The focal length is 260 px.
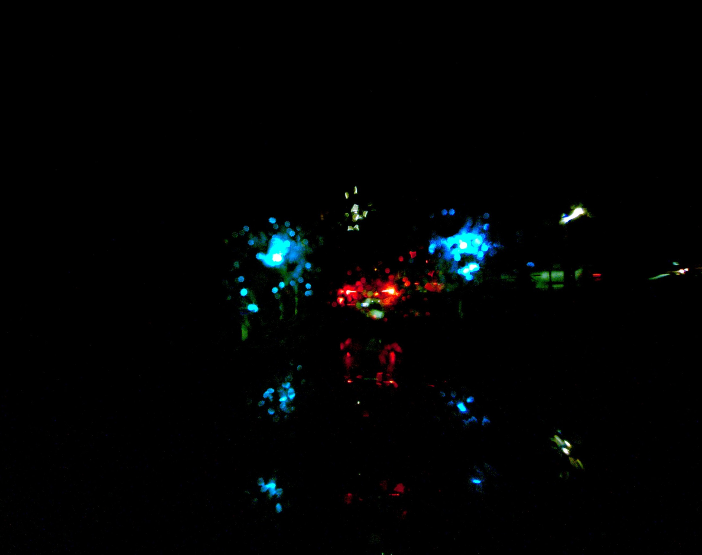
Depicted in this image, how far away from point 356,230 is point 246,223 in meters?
12.8

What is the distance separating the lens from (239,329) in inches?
297

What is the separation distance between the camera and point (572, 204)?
49.7ft

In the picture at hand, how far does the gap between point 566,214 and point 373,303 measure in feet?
47.3

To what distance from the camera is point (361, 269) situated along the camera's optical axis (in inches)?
1214

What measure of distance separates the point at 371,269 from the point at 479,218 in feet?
73.7

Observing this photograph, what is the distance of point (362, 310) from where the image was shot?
8406 millimetres

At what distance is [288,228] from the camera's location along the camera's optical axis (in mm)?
31561

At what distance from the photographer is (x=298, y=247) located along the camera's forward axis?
103 ft

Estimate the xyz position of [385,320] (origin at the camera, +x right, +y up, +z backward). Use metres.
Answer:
(1.00, -1.45, -8.74)

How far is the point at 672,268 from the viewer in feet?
104

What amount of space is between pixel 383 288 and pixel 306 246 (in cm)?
2410

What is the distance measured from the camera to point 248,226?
2200 cm

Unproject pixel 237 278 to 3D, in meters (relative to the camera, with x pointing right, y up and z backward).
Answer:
(-13.65, -0.36, -30.40)

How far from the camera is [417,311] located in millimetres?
12387

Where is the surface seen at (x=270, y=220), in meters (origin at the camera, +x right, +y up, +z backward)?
(-6.15, 3.89, -18.88)
